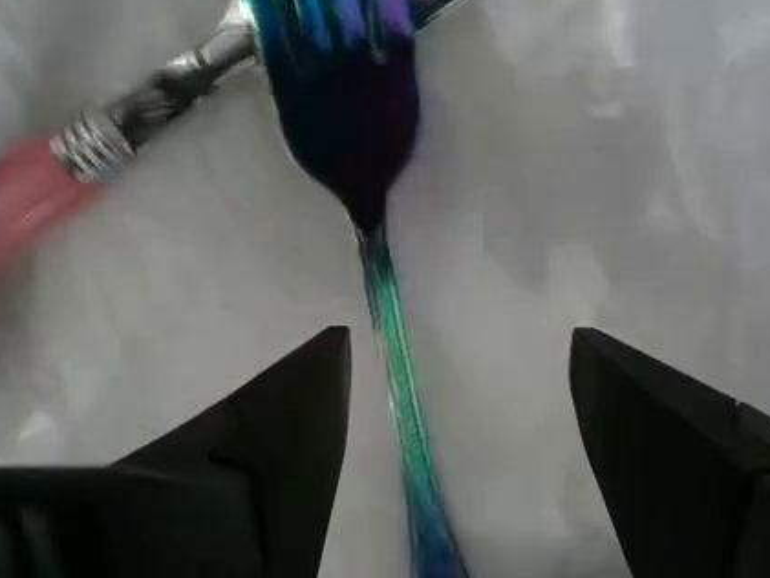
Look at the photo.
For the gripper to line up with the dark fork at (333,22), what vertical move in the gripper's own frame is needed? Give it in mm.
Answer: up 57
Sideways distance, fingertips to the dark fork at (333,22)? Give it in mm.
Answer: left 23
